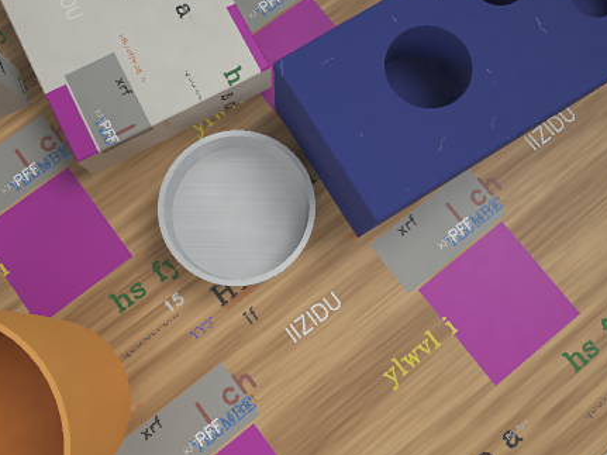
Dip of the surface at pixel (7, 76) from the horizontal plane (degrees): 90°
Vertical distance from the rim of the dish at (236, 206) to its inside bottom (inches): 0.7 inches
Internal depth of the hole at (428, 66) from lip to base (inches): 1.2 inches
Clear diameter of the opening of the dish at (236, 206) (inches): 2.6 inches
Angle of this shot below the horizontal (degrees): 82°
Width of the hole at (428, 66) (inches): 1.4 inches
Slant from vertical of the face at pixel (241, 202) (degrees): 90°
